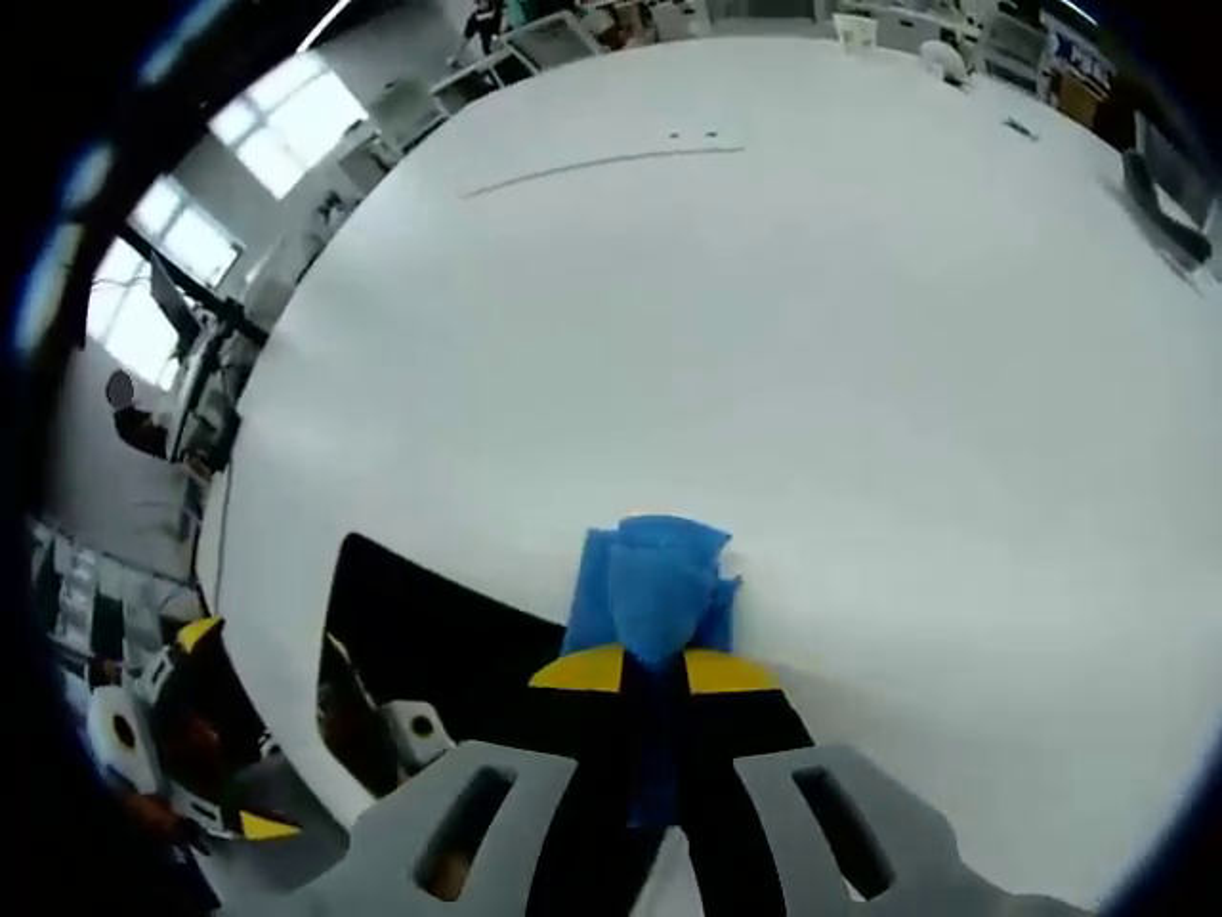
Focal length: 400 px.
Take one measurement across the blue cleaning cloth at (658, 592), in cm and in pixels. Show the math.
Actual size ~ 5.2 cm
Edge pixels: (579, 578), (731, 605)
Apparent size = sqrt((731 - 579)**2 + (605 - 578)**2) = 154 px
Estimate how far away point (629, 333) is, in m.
0.197
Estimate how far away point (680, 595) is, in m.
0.106
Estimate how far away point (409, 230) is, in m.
0.359
